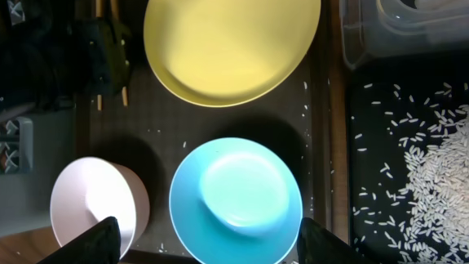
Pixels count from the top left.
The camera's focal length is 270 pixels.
[request] What is the forward (approach-axis) distance from the jaw tips to the black tray located at (418, 72)?
[reply] 6.3 inches
[request] Tell me whether the black tray located at (418, 72) is left or right of the end effector.
[reply] right
[request] Q: Based on the wrist camera image, which vertical direction must the end effector shift to point directly at the black tray located at (418, 72)?
[reply] up
